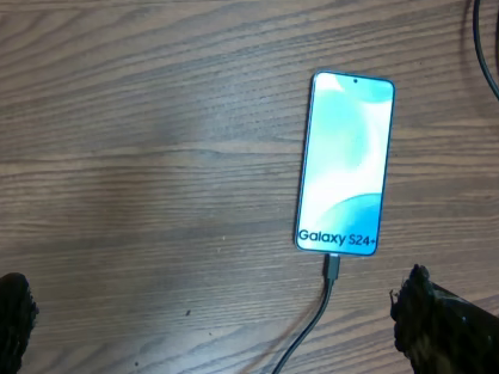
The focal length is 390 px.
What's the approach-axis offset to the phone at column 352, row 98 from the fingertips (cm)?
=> About 26 centimetres along the axis.
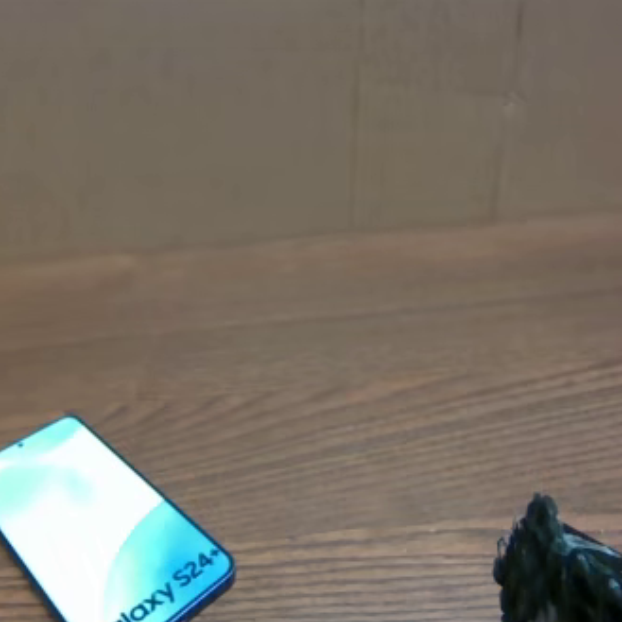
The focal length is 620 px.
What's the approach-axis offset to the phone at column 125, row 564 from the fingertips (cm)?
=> About 14 centimetres along the axis.
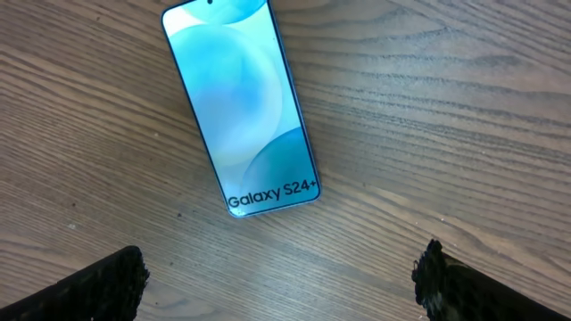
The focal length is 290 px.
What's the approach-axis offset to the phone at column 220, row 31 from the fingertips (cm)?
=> About 14 centimetres along the axis.
